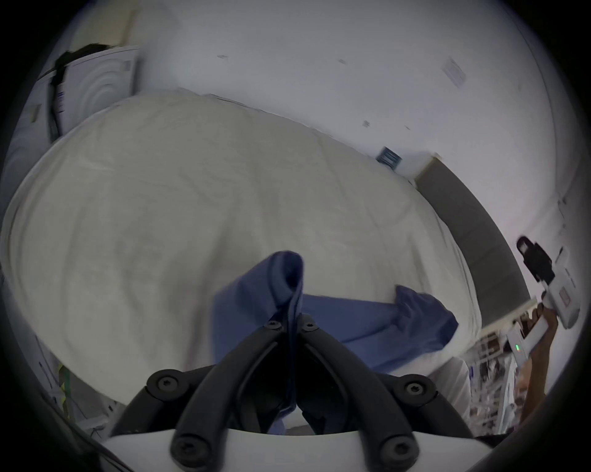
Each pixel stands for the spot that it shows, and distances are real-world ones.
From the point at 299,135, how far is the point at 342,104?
47.3cm

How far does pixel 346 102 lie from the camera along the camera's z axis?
826 mm

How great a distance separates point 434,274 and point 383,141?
0.96 meters

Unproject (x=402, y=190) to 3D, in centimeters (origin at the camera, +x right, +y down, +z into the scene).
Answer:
(58.7, -25.5, 83.2)

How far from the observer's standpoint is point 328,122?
36.79 inches

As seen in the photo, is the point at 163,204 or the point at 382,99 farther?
the point at 382,99

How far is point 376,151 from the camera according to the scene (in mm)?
1063

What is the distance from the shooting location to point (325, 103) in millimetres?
842

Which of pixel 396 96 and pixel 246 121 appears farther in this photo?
pixel 396 96

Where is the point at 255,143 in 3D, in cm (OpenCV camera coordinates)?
(-12.0, -28.0, 47.2)

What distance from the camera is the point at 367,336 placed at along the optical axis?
0.827 feet

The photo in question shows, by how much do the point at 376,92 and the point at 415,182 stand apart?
720 mm

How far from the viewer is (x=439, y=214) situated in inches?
33.47

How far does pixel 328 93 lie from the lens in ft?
2.60

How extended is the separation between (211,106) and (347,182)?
670 millimetres

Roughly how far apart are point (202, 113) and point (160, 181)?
1.443ft

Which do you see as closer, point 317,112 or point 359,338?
point 359,338

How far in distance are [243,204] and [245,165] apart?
0.431ft

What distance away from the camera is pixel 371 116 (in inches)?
34.52

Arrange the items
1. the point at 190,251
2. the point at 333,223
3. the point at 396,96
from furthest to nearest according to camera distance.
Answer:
the point at 396,96 > the point at 333,223 > the point at 190,251

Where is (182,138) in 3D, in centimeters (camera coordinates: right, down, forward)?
(-30.9, -26.9, 36.1)

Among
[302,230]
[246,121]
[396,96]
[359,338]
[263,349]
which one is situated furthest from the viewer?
[396,96]

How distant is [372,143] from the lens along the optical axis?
3.358 feet
